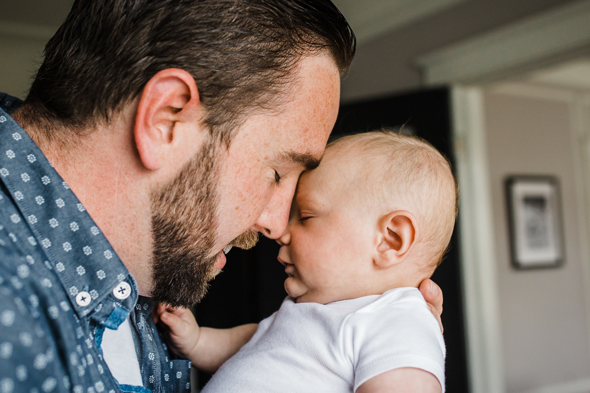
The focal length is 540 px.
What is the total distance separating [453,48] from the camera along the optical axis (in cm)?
293

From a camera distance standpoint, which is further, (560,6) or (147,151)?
(560,6)

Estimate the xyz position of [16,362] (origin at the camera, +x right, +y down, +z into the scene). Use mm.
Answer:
(-221, 132, 420)

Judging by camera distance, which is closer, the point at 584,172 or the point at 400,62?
the point at 400,62

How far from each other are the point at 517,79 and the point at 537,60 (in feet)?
3.40

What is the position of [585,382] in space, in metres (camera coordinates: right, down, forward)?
(2.58, 1.66, 5.04)

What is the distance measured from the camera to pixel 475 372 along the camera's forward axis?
277cm

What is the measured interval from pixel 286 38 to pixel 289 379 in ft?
1.45

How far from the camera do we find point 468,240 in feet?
9.25

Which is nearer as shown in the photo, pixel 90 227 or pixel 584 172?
pixel 90 227

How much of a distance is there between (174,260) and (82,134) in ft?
0.63

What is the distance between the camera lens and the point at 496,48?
2.74 m

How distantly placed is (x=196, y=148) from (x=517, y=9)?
250 centimetres

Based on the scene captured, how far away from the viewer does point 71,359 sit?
1.61ft

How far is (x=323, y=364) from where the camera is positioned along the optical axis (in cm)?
72

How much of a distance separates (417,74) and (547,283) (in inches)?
106

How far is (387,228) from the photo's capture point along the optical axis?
0.82m

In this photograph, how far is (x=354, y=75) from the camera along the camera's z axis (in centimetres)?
353

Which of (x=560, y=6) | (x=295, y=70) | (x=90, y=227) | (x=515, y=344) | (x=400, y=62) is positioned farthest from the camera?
(x=515, y=344)

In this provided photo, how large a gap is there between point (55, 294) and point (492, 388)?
2.66 meters

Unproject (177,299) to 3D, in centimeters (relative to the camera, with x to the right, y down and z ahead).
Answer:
(-15, 14, 71)

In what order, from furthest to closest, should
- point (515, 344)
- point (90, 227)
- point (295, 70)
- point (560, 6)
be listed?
point (515, 344) > point (560, 6) > point (295, 70) > point (90, 227)

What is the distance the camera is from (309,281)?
814 millimetres
